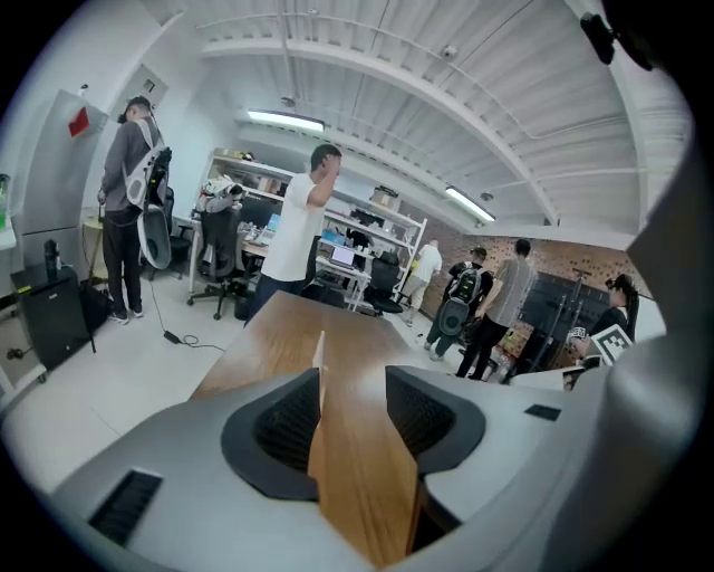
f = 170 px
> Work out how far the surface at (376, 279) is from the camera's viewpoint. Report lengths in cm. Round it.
~264 centimetres.
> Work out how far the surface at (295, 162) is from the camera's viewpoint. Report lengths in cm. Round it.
~323 centimetres.
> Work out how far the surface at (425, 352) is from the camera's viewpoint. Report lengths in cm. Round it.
~234 centimetres.
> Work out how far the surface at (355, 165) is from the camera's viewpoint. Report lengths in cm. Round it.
~298 centimetres.
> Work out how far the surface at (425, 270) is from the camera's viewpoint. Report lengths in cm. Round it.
~312 centimetres.
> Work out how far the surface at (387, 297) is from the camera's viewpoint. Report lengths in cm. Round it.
~275 centimetres.
